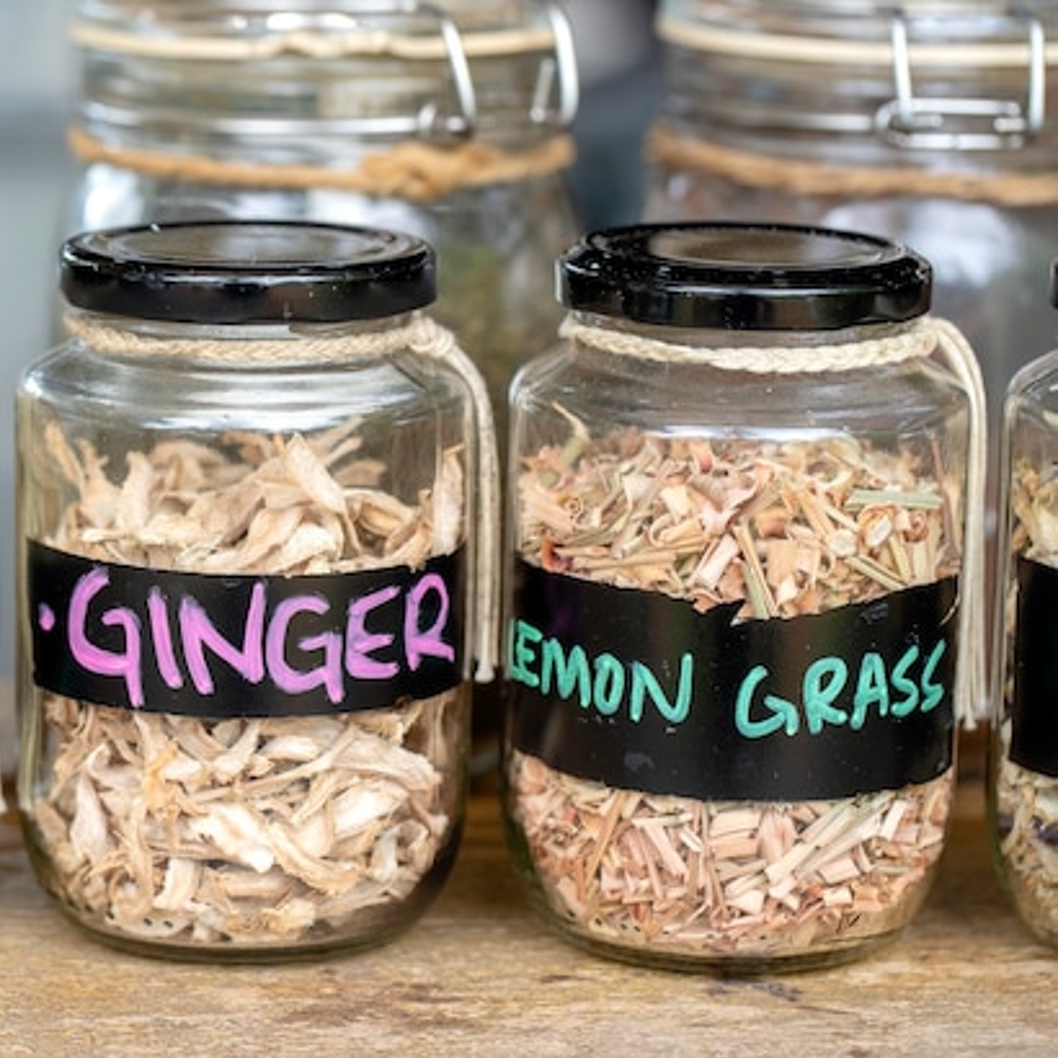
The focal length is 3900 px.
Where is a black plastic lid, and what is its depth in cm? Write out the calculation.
Location: (744, 277)
Edge pixels: (558, 272), (930, 282)
Apparent size = √((930 - 558)² + (282 - 272)²) = 372 px
Real size ≈ 6.8 cm
Depth = focal length · real size / apparent size = 3900 · 6.8 / 372 = 71.3 cm
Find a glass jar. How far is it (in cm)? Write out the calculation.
Location: (741, 594)
Edge pixels: (721, 966), (762, 228)
Apparent size = √((762 - 721)² + (966 - 228)²) = 739 px
Real size ≈ 13.6 cm
Depth = focal length · real size / apparent size = 3900 · 13.6 / 739 = 71.8 cm
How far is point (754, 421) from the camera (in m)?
0.71
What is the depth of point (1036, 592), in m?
0.73
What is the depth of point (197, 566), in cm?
71.7
